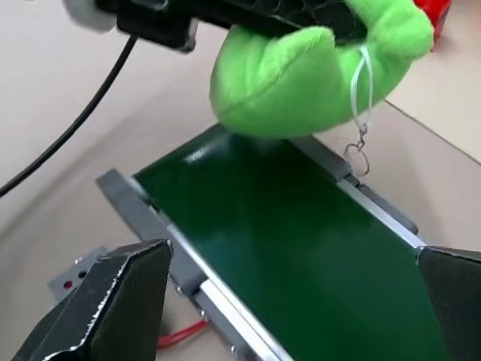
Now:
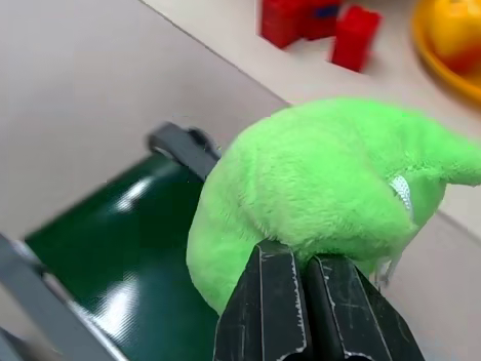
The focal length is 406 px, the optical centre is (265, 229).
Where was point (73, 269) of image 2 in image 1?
[171, 199]
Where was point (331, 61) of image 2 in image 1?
hidden
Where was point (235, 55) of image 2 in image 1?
hidden
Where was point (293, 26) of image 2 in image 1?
hidden
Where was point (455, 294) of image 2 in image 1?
out of view
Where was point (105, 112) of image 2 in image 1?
[192, 89]
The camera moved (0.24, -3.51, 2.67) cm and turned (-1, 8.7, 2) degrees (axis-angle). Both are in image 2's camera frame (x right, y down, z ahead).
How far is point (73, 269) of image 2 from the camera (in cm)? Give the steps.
Match in image 1: (171, 199)
Lens distortion: small
Without the rotation = (171, 199) rotated by (1, -8.7, -2) degrees = (102, 195)
Parallax in y = 195 - 269 = -74 px
Pixels from centre = 195 - 229 = -34 px
Depth = (focal length × move down - pixels from centre × move ahead) / parallax = (406 × (-3.51) - (-34) × 2.67) / (-74) = (-1425.06 - (-90.78)) / (-74) = -1334.28 / (-74) = 18.0 cm
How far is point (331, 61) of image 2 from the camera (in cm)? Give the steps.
Match in image 1: hidden, so can't triangulate
Depth by eye ≈ 36.0 cm
